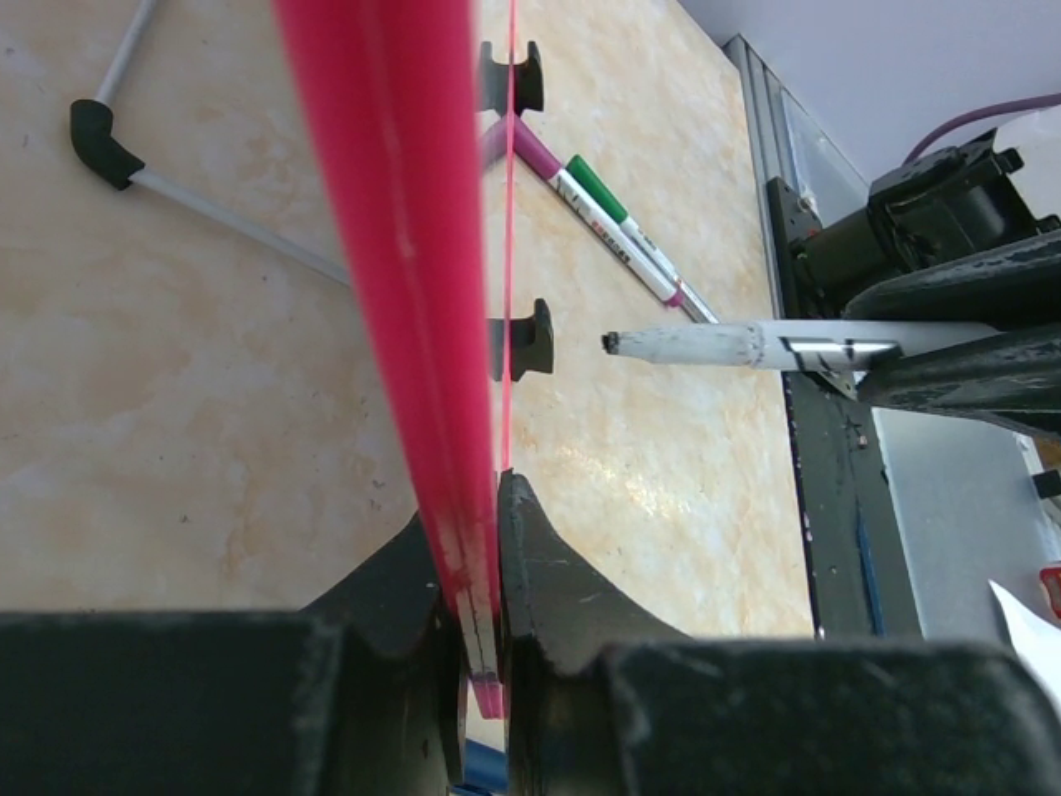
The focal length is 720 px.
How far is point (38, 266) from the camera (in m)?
0.176
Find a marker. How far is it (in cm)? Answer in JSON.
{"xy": [833, 347], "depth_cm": 14.2}
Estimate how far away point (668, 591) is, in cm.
30.1
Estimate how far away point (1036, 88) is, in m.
0.721
